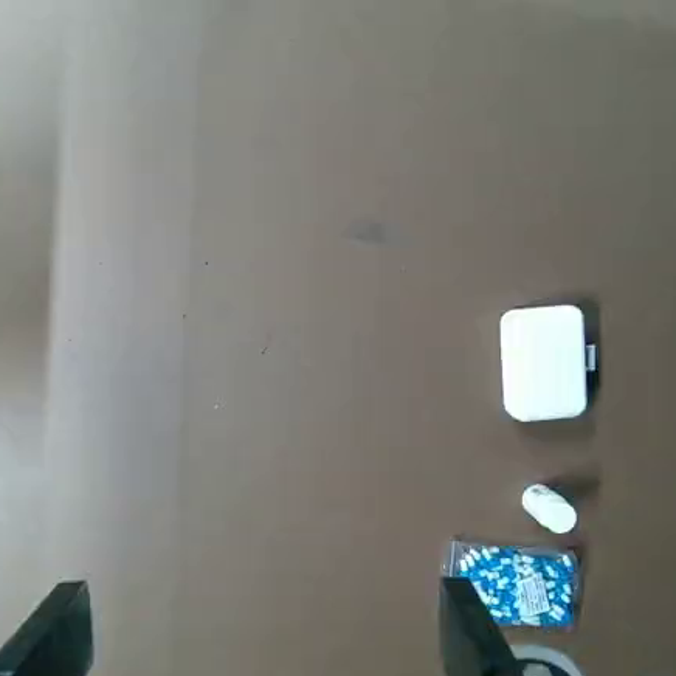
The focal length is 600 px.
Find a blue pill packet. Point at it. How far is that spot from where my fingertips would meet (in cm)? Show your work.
Where the fingertips would meet: pixel (269, 585), depth ≈ 15.6 cm
Blue pill packet: pixel (526, 585), depth ≈ 62.0 cm
Forward = object depth - fingertip depth = 62.0 - 15.6 = 46.4 cm
Right of the fingertips ≈ 24.1 cm
Down from the fingertips ≈ 16.4 cm
Distance = sqrt(forward^2 + right^2 + down^2) = sqrt(46.4^2 + 24.1^2 + 16.4^2) = 54.8 cm
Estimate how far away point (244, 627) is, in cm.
62.9
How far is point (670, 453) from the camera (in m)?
0.619
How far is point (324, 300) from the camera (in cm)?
59.3
